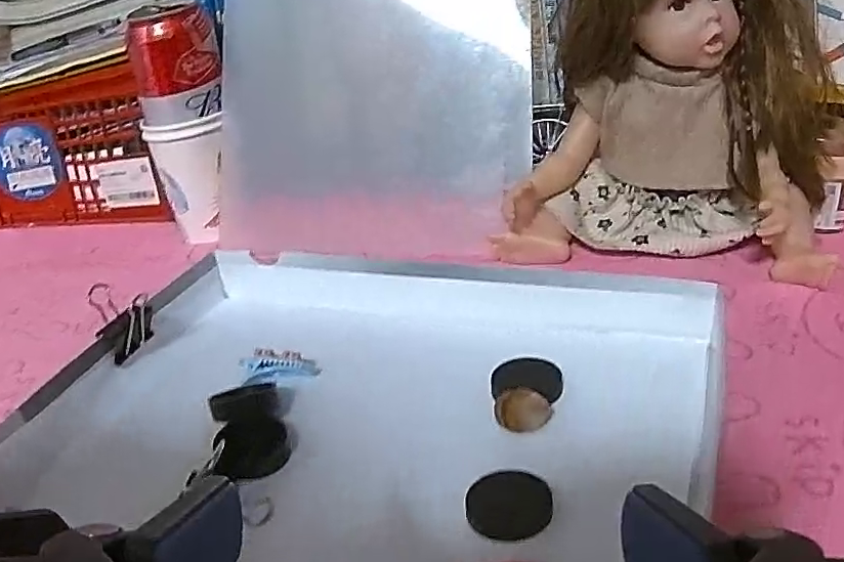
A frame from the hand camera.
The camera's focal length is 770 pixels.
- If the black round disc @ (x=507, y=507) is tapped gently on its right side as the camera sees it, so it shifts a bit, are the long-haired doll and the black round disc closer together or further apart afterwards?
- Further apart
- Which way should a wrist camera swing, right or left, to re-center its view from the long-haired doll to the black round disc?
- Left
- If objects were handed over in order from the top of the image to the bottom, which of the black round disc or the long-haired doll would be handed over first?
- The long-haired doll
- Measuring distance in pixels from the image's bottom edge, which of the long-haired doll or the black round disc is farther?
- The long-haired doll
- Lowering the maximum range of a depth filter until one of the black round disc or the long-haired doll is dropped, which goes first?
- The long-haired doll
